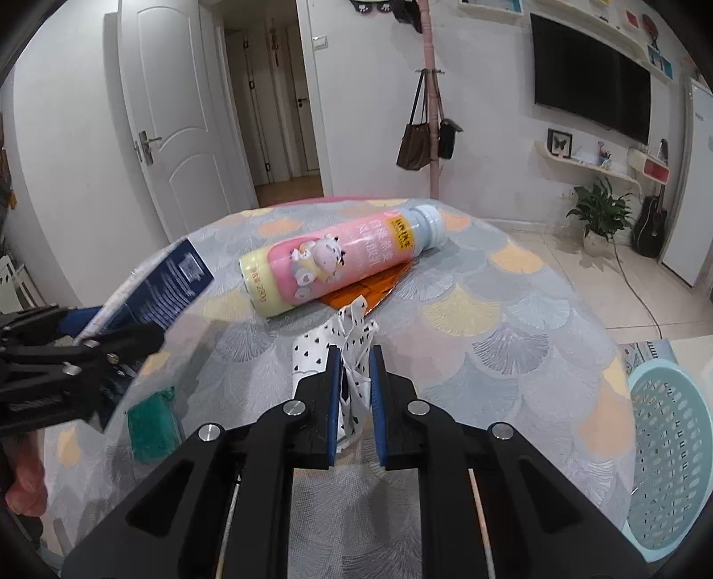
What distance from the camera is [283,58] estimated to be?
2.266m

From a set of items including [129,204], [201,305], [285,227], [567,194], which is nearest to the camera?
[201,305]

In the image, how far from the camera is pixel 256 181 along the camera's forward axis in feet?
10.171

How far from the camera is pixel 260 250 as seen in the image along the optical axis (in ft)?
0.623

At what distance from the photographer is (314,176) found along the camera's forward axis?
3061 mm

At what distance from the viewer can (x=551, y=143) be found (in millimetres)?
1222

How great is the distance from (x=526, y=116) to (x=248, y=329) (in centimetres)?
184.5

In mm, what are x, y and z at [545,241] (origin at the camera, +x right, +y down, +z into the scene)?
(1312, -332, 1556)

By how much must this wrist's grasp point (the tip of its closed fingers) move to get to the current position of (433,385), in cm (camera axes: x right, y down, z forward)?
(4.5, 2.1, 2.4)

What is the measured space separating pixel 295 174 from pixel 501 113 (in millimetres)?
2551

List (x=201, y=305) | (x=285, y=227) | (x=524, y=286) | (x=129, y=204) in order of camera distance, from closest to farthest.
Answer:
1. (x=524, y=286)
2. (x=201, y=305)
3. (x=285, y=227)
4. (x=129, y=204)

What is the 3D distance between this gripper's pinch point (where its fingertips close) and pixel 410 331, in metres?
0.068

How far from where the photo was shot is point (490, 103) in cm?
120.1

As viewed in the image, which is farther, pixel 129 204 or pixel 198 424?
pixel 129 204

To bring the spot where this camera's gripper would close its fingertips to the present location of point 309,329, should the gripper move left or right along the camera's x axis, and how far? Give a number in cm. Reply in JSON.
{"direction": "left", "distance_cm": 3.6}

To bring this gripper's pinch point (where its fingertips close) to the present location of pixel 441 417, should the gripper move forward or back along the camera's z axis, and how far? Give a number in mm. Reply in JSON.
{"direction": "back", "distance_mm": 58}

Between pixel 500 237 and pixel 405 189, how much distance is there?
5.108 feet

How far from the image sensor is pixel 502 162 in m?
1.423

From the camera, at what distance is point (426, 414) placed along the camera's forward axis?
0.073m

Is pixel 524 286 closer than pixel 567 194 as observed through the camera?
Yes

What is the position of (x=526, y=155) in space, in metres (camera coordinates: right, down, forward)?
(1.081, -0.851, 1.346)

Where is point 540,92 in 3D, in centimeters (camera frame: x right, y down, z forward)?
(107.8, -115.3, 100.8)

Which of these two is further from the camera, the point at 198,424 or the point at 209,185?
the point at 209,185

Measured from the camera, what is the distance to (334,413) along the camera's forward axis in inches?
3.08

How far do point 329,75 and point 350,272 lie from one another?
167.4 cm

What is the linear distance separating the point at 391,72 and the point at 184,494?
1764 mm

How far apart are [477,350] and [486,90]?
5.581ft
